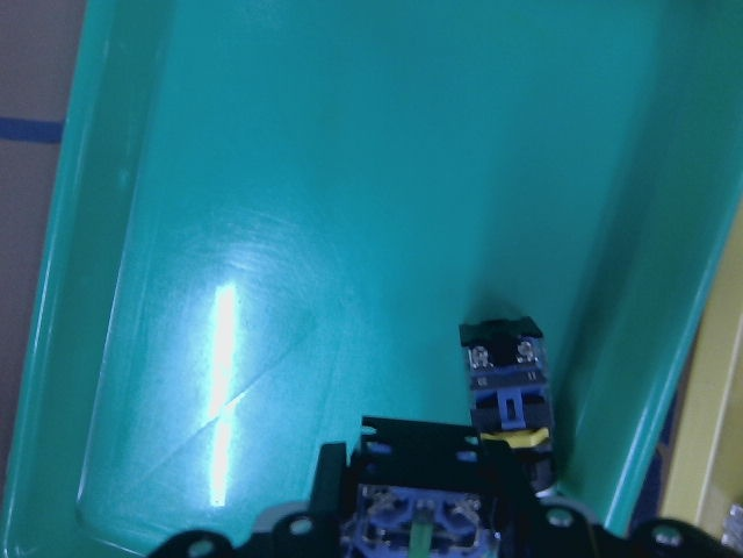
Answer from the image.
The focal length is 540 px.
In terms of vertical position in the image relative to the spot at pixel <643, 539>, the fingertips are further up.
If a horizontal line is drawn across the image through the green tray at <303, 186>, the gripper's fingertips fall below it.
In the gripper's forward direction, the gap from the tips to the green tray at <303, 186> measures 80 millimeters.
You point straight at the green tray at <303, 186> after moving 42 millimeters to the left and 89 millimeters up.
